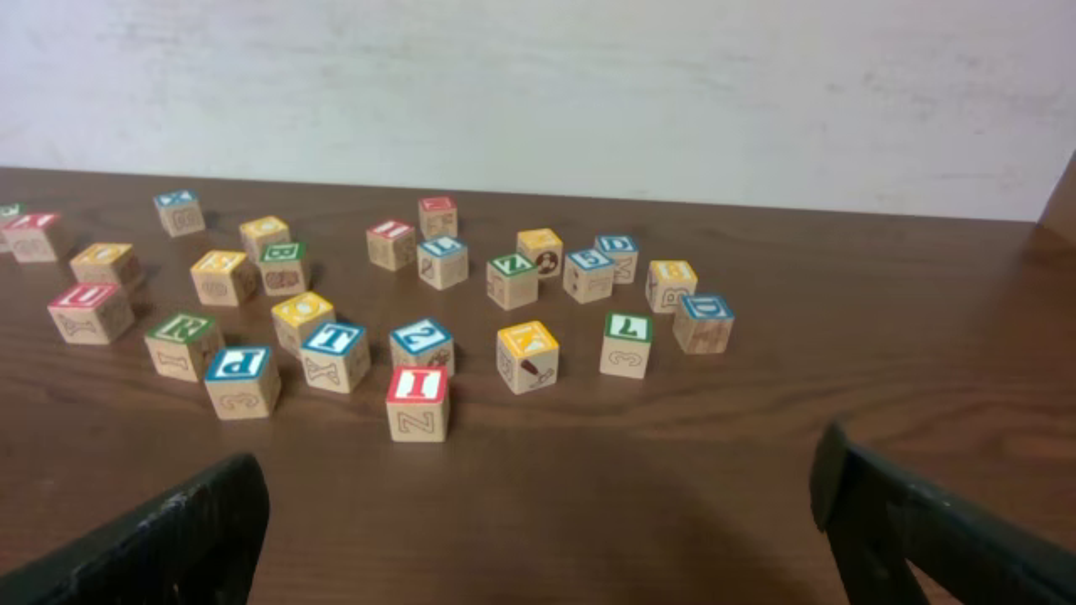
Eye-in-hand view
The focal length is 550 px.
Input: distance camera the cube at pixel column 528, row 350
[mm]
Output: Approximately 329 mm
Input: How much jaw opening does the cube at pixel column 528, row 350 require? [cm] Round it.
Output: Approximately 4 cm
